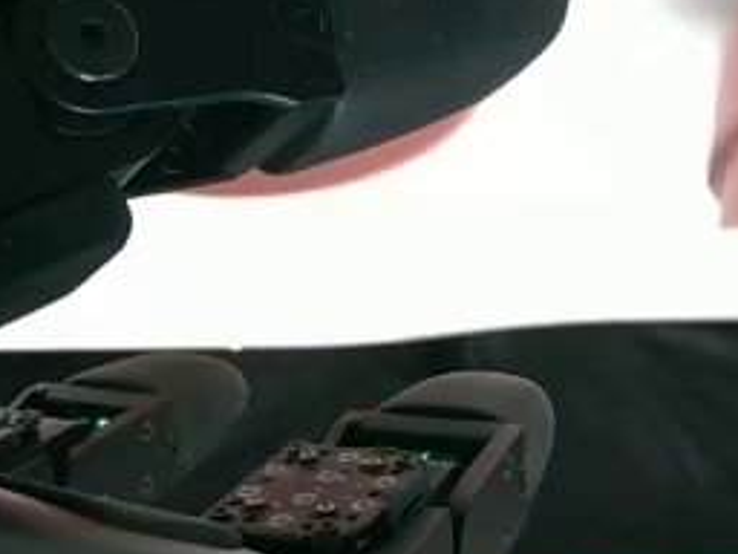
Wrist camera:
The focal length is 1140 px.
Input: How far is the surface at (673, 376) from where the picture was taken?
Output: 37.5 inches.
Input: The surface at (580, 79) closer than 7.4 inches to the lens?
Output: Nope.
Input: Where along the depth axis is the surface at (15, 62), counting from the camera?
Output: 3.2 inches.
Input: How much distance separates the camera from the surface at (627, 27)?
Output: 13.5 inches.
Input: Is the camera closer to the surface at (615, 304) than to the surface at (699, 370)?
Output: Yep.
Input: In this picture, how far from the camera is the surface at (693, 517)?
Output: 35.8 inches.
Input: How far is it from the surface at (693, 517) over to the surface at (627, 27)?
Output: 25.6 inches.
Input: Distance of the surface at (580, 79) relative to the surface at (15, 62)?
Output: 12.1 inches.
